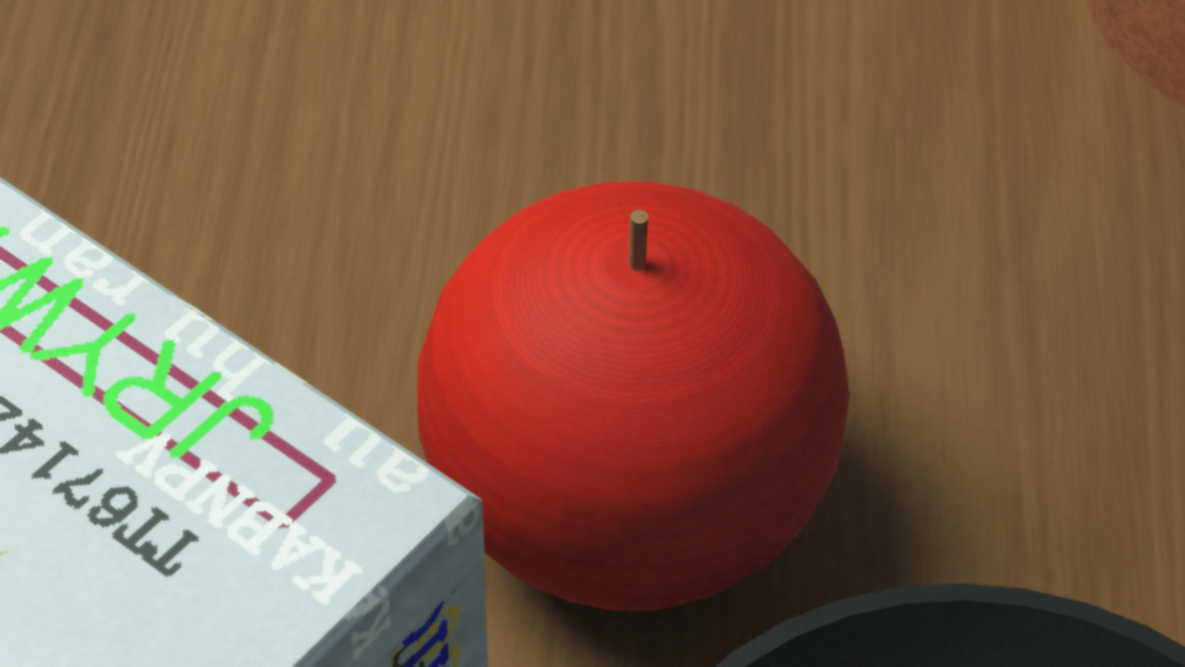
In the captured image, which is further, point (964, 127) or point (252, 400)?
point (964, 127)

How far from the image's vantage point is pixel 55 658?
19.0cm

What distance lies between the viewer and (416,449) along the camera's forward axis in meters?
0.42

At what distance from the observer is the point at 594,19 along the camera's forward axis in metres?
0.49

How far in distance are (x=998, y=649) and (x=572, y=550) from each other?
0.07 meters

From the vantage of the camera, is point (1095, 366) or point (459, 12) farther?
point (459, 12)

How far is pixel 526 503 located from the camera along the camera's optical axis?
0.37 meters

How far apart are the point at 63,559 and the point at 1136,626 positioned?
0.698ft

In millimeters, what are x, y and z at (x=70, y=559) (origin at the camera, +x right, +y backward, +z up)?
(-40, -196, -17)

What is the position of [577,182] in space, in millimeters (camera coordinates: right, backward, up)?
(-3, -461, 27)

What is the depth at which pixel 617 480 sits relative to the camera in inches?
14.23

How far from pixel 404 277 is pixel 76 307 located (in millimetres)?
235

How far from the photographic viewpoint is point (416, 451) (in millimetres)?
423

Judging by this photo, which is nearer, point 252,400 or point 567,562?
point 252,400

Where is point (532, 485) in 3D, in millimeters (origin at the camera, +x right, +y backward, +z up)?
(-9, -365, -22)

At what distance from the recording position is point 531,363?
364 mm

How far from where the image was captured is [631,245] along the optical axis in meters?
0.36

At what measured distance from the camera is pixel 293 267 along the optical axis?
0.45m

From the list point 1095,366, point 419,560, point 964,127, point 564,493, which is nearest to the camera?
point 419,560

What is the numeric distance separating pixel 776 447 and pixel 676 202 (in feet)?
0.13

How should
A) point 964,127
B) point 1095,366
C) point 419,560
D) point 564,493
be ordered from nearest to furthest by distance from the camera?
point 419,560
point 564,493
point 1095,366
point 964,127

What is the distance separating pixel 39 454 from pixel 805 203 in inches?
10.68

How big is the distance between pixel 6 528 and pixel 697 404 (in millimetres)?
174
